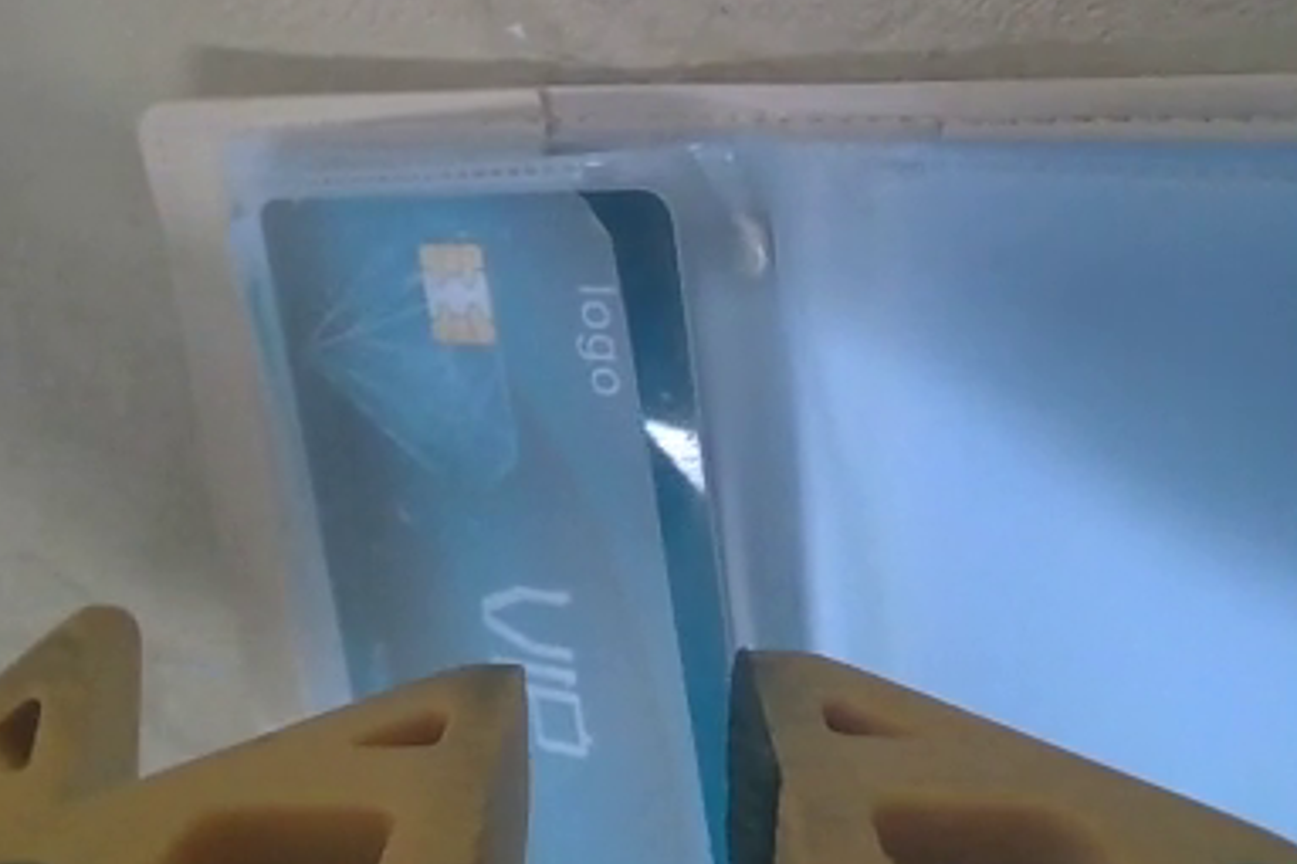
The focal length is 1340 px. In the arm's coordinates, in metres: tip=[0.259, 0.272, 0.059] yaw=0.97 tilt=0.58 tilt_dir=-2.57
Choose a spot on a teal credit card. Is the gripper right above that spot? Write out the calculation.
Teal credit card: at (482, 381)
Where the gripper would land: (870, 493)
Offset right in the picture ≈ -0.043 m
Offset up in the picture ≈ 0.006 m
Picture right, in the arm's axes = (cos(yaw), sin(yaw)) = (cos(0.97), sin(0.97)) = (0.565, 0.825)
Picture up, in the arm's axes = (-sin(yaw), cos(yaw)) = (-0.825, 0.565)
Move = offset right × picture right + offset up × picture up = -0.043 × (0.565, 0.825) + 0.006 × (-0.825, 0.565) = (-0.029, -0.032) m
Goal = tip + move = (0.259, 0.272) + (-0.029, -0.032) = (0.230, 0.240) m
Distance to move = √((-0.029)² + (-0.032)²) = 0.043 m
Lined up (within 0.02 m)? 0.043 ≥ 0.02, so no
